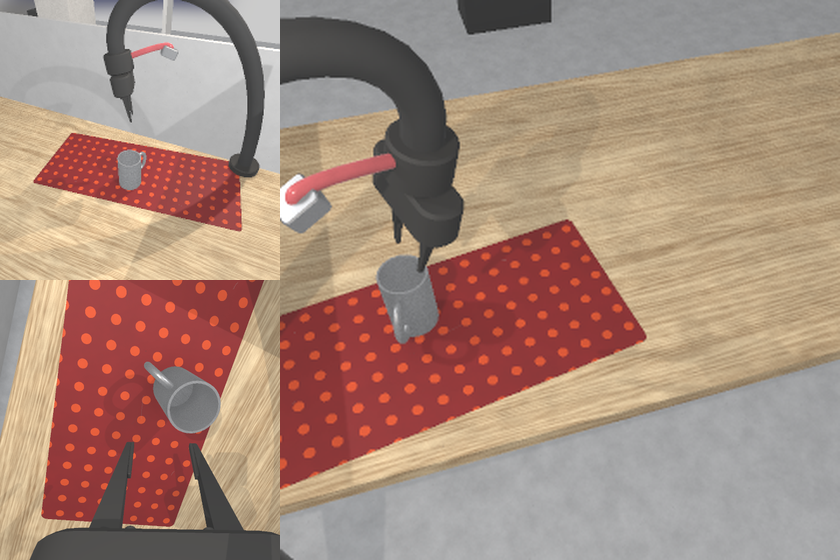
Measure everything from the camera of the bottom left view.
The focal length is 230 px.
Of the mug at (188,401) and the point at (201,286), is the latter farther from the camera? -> No
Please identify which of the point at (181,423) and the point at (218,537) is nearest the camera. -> The point at (218,537)
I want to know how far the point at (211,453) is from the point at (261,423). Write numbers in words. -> Four inches
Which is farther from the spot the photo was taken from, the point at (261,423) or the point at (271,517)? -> The point at (271,517)
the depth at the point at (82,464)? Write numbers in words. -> Fifteen inches
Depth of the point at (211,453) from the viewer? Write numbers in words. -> Sixteen inches
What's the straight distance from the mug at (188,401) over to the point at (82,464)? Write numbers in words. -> Eight inches
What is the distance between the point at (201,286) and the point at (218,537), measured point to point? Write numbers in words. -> Thirteen inches
